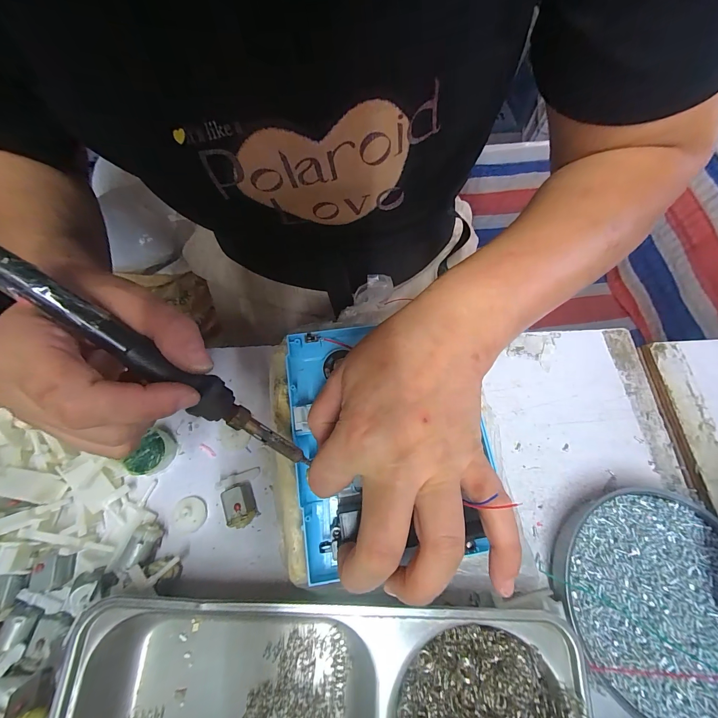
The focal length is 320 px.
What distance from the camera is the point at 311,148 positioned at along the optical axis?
0.172m

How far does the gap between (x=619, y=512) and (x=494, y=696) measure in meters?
0.151

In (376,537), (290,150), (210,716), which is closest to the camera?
(376,537)

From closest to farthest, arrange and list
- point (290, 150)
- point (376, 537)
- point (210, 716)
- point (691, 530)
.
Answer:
point (376, 537)
point (290, 150)
point (210, 716)
point (691, 530)

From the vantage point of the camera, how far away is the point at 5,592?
20.4 centimetres

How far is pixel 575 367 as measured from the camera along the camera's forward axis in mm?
289

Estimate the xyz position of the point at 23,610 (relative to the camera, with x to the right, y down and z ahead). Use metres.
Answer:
(-0.211, 0.157, 0.201)

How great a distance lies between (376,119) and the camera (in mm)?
170

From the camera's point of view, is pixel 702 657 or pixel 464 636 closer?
pixel 464 636

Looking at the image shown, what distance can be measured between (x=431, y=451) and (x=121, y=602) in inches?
7.55

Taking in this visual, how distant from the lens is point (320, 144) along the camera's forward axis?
0.172 metres

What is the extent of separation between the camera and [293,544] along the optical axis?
0.658ft

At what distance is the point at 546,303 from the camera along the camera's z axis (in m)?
0.193

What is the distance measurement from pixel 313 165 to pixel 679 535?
35.0cm

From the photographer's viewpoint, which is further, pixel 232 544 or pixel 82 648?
pixel 232 544

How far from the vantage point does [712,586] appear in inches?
8.71

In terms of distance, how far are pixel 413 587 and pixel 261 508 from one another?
0.140 meters

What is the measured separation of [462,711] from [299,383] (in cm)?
21.3

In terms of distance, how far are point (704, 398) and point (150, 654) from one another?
1.491 ft

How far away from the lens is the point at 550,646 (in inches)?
7.22

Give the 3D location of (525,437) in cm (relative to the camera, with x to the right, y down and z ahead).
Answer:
(13.9, 6.6, 26.8)

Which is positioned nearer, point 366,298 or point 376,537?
point 376,537

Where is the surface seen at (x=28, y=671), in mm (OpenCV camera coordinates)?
(-196, 185, 190)
